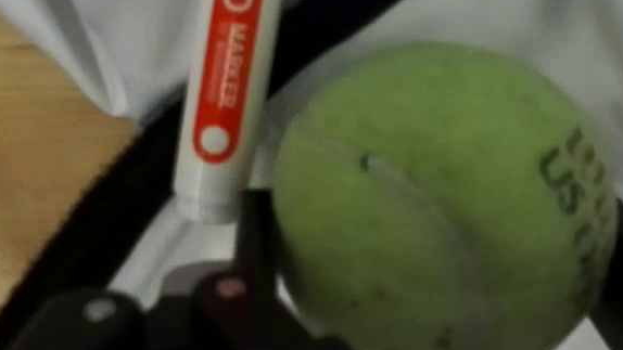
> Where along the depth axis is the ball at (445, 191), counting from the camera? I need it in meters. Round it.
Somewhere near 0.12 m.
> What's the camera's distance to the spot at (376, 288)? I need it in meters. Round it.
Roughly 0.13 m from the viewpoint.
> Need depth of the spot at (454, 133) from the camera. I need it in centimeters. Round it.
That's 13 cm.
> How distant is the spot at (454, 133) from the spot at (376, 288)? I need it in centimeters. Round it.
They're about 3 cm apart.
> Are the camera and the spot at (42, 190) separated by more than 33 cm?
no
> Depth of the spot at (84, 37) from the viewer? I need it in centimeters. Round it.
Its depth is about 16 cm.
